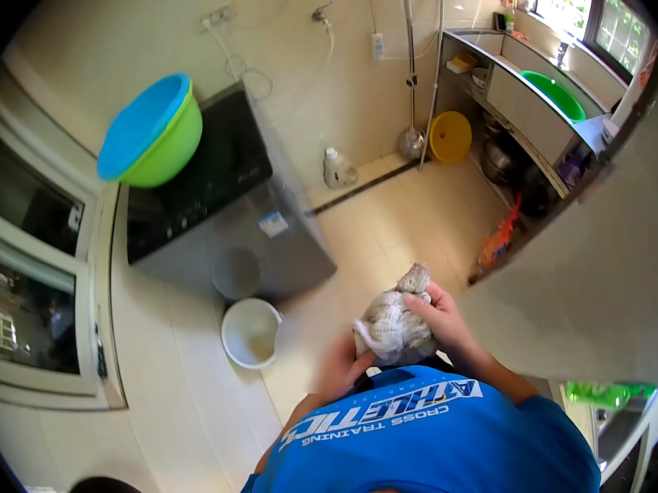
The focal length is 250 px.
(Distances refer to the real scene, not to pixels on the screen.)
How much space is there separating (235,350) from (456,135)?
72.72 inches

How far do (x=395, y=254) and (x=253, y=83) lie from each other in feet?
3.636

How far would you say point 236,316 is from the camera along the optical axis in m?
1.146

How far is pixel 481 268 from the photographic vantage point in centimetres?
114.3

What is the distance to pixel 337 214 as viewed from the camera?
1.499 metres

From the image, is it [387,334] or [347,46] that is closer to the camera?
[387,334]

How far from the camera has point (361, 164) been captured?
1.629 meters

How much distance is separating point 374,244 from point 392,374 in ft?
3.495

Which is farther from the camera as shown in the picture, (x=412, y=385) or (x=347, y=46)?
(x=347, y=46)

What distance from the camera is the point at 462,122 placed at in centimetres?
133.7

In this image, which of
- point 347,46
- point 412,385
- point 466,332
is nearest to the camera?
point 412,385

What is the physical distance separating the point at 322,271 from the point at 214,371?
733mm

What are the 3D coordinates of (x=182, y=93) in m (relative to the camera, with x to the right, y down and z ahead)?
(-0.360, -0.377, 0.459)

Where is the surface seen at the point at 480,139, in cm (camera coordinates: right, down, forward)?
(102.8, -74.2, 138.9)

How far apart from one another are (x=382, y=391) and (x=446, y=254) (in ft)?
4.243

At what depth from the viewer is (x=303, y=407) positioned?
0.307m

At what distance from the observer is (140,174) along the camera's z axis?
0.463 m

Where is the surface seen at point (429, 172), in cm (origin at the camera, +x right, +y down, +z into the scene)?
(66.6, -49.8, 153.9)

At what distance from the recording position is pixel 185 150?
0.556m

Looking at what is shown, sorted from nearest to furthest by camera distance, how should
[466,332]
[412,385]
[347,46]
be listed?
[412,385] < [466,332] < [347,46]

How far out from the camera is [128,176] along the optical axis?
0.453 metres

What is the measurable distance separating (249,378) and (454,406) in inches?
47.44
